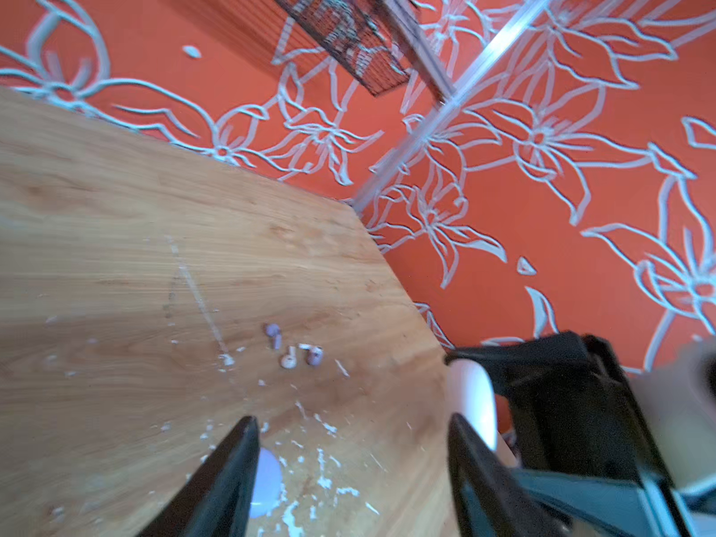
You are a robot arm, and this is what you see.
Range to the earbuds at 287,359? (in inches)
15.0
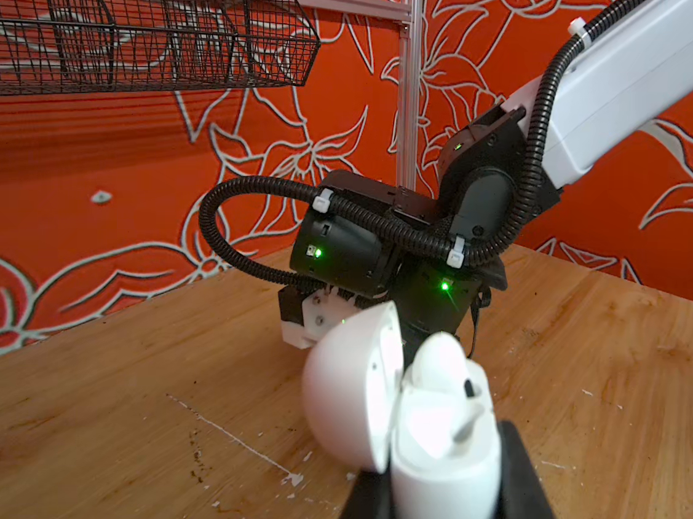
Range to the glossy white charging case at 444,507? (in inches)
2.8
